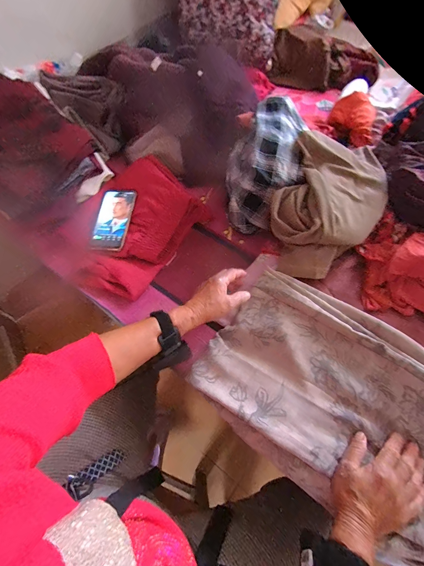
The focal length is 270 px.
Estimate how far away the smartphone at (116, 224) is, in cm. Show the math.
Opposite edges: (121, 190), (104, 250)
Real size across the view ~ 13.9 cm
Size in pixels = sqrt((121 - 104)**2 + (250 - 190)**2) = 62 px
Distance from the camera = focal length * real size / size in pixels = 270 * 13.9 / 62 = 60.5 cm
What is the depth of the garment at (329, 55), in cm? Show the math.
Opposite edges: (272, 52), (379, 73)
Real size across the view ~ 37.2 cm
Size in pixels = sqrt((379 - 272)**2 + (73 - 52)**2) = 109 px
Distance from the camera = focal length * real size / size in pixels = 270 * 37.2 / 109 = 92.1 cm
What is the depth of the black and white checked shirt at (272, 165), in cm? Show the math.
Opposite edges: (297, 110), (232, 225)
Real size across the view ~ 29.5 cm
Size in pixels = sqrt((297 - 232)**2 + (225 - 110)**2) = 132 px
Distance from the camera = focal length * real size / size in pixels = 270 * 29.5 / 132 = 60.3 cm
